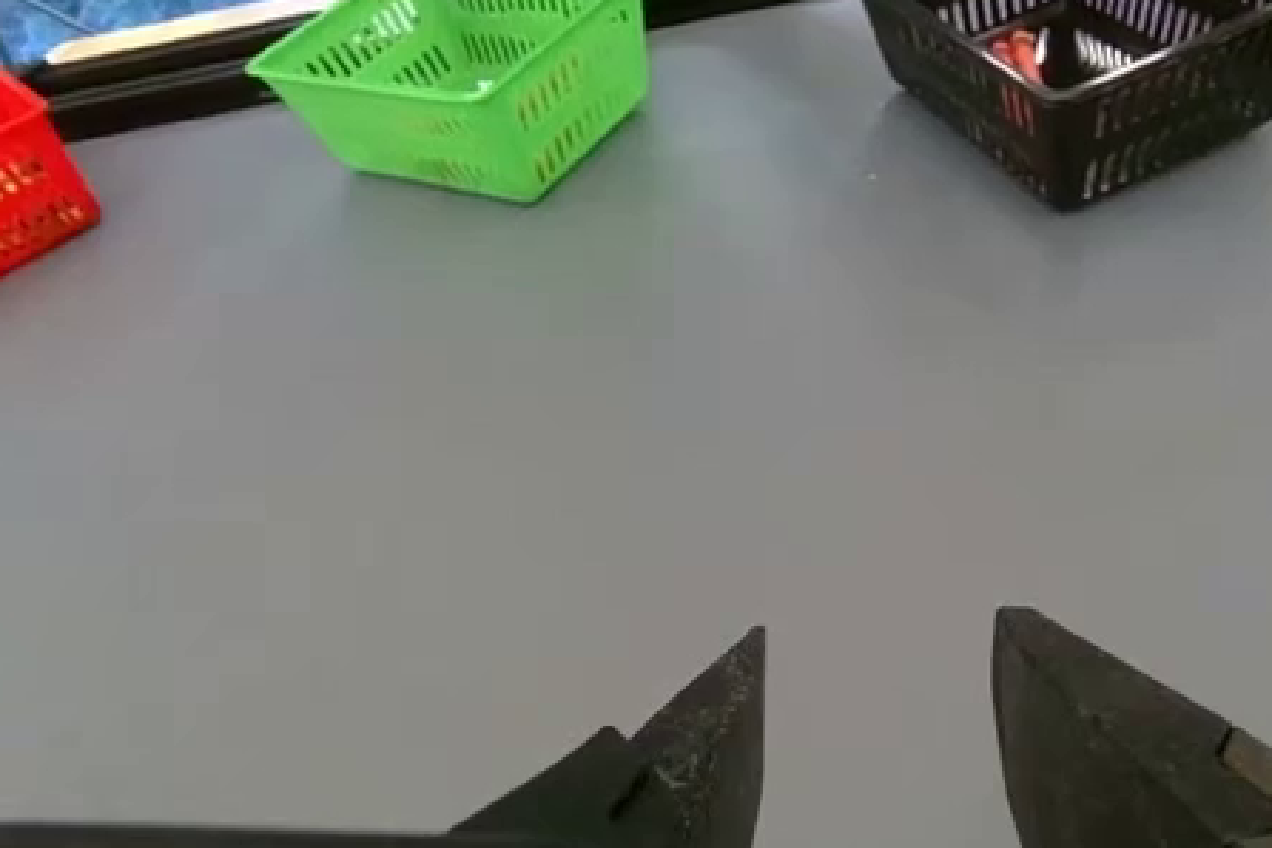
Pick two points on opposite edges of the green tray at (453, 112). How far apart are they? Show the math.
True span ≈ 16.0 cm
Edges: (274, 88), (644, 88)
Span in pixels = 644 - 274 = 370 px
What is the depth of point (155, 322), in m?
0.38
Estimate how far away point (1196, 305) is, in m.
0.28
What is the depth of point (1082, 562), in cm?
22.7
